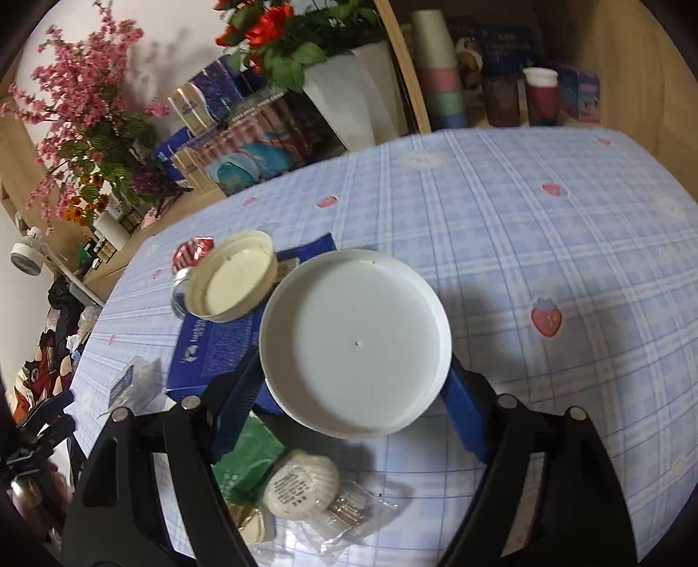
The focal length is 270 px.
Pixel <407, 163> has a depth from the camera of 32.6 centimetres.
Pixel <351, 74> appears at a camera distance of 31.7 centimetres.
Between pixel <412, 496> and pixel <141, 371>, the nearer to the camera turns out to be pixel <412, 496>.
Measured from the camera, pixel <412, 349> is 10.2 centimetres away.
In camera coordinates, pixel <190, 151> has a depth of 59.7 centimetres.
